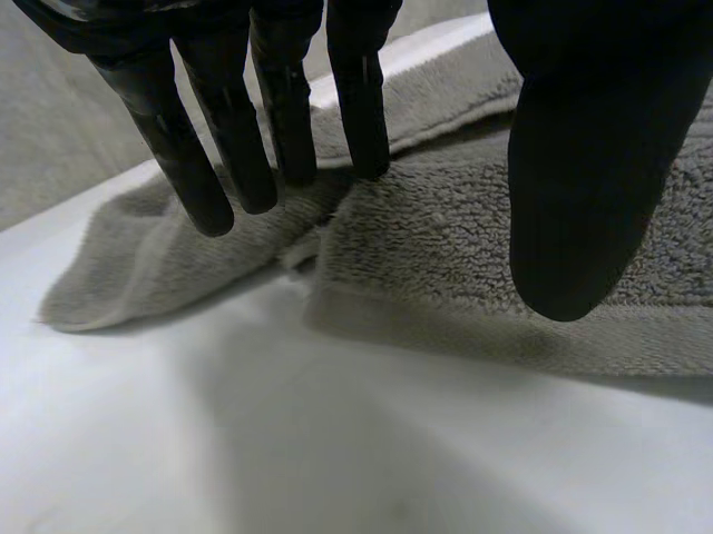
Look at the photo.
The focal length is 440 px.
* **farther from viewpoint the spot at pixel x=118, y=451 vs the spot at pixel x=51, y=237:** the spot at pixel x=51, y=237
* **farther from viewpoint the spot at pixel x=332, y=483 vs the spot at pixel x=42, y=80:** the spot at pixel x=42, y=80
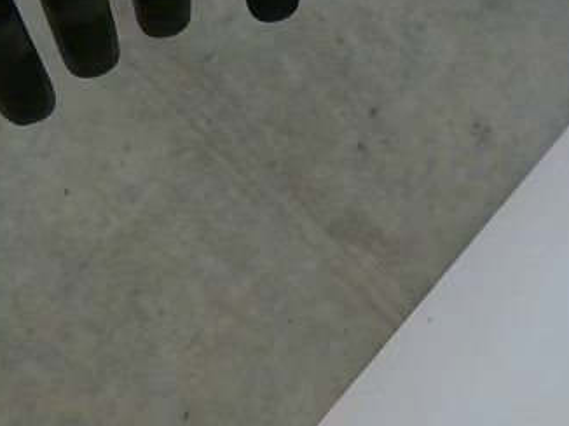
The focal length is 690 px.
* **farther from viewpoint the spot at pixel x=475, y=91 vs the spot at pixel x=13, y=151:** the spot at pixel x=475, y=91
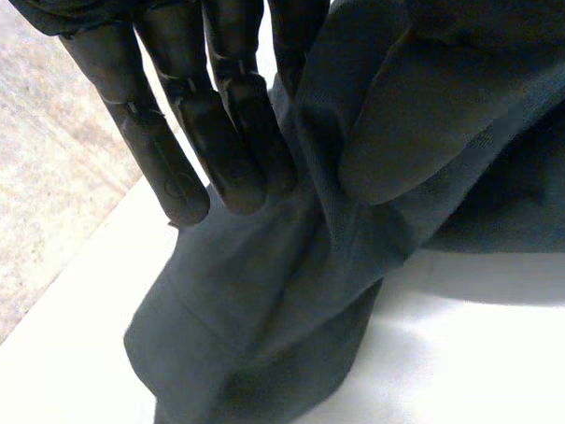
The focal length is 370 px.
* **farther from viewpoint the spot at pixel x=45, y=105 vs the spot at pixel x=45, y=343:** the spot at pixel x=45, y=105
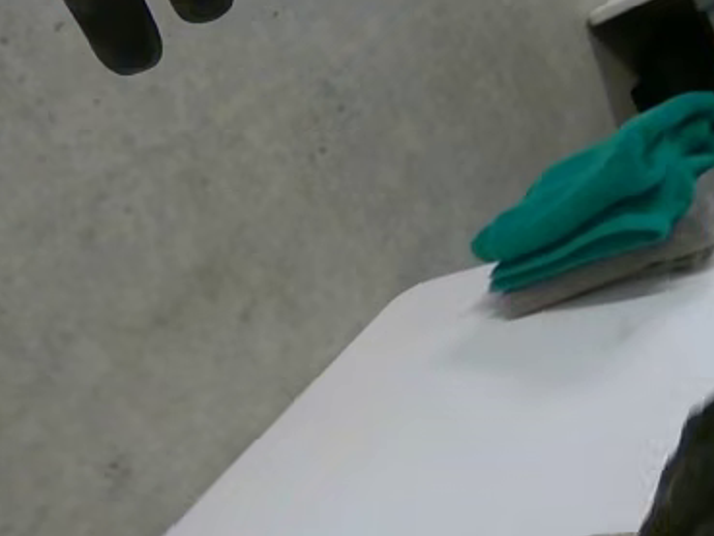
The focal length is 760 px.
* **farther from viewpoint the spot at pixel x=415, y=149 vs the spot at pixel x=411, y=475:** the spot at pixel x=415, y=149
